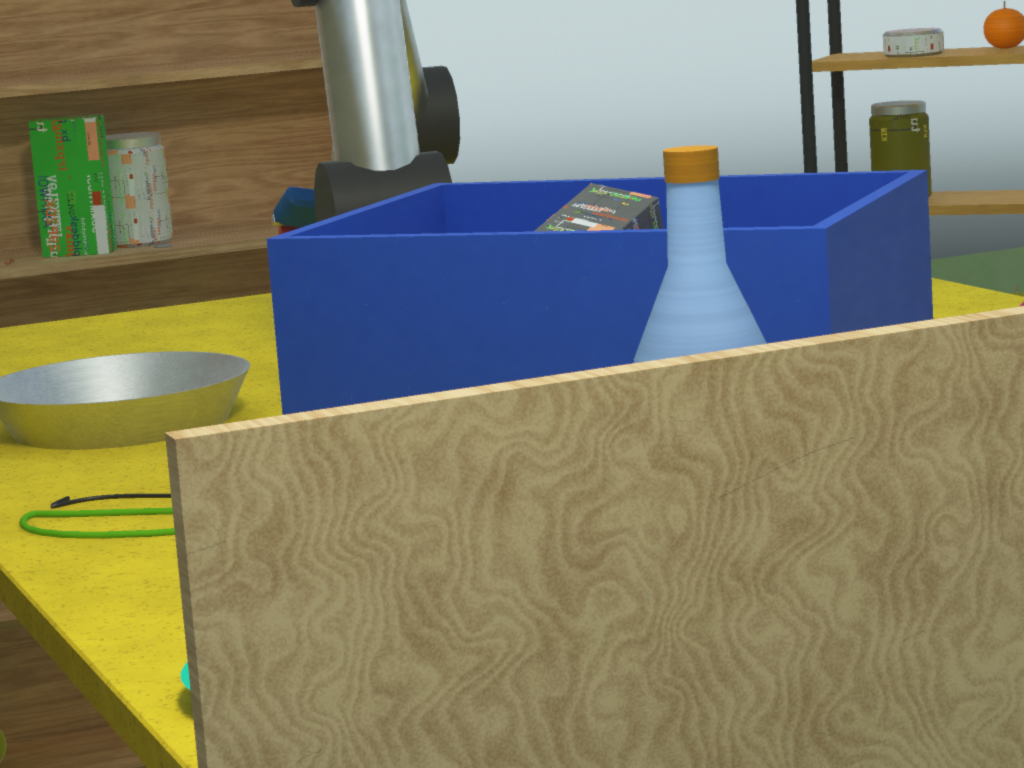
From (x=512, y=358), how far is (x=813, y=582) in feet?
1.309

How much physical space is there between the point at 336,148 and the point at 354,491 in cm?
92.7

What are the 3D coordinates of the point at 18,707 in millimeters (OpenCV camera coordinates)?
(-675, 442, 3490)

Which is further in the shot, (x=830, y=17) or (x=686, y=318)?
(x=830, y=17)

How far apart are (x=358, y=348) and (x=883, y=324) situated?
36.5cm

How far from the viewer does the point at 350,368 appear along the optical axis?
1775 mm

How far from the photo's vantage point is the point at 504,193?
2019 mm

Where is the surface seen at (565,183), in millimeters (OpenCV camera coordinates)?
(42, -157, 1998)

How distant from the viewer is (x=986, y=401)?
4.632 ft

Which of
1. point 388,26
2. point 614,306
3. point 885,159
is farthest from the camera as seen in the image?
point 885,159

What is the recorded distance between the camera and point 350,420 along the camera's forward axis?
4.169ft

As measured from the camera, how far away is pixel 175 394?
2.188 meters

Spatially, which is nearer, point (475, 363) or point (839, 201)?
point (475, 363)

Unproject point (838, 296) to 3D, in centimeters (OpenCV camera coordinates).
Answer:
(21.2, -5.7, 166.1)

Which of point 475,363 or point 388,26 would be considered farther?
point 388,26

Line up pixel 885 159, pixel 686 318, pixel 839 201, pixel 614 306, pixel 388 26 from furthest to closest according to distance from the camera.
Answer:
pixel 885 159, pixel 388 26, pixel 839 201, pixel 614 306, pixel 686 318

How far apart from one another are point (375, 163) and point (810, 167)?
1588 mm

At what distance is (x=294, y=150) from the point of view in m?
3.515

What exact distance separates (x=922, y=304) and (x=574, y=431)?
63.8 centimetres

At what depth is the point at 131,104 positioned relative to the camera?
11.227ft

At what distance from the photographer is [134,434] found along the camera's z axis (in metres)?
2.195

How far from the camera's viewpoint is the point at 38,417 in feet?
7.190

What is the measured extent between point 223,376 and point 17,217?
1133 mm
